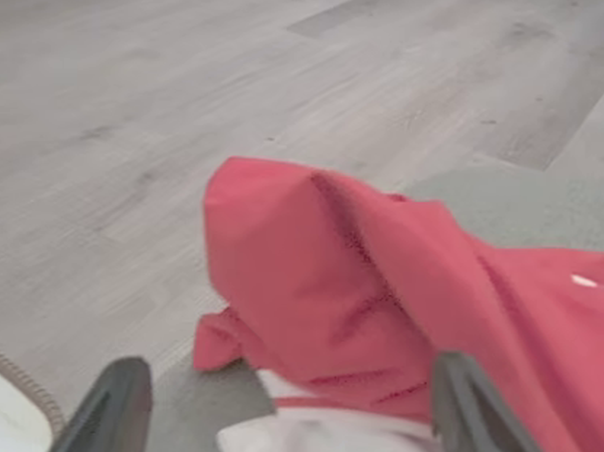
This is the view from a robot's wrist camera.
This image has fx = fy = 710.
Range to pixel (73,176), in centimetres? 108.4 centimetres
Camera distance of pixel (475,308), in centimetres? 18.6 centimetres
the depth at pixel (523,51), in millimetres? 1791 millimetres
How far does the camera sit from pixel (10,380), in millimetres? 516 millimetres
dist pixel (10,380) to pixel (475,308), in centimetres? 43.2 centimetres
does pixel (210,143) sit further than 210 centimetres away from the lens No
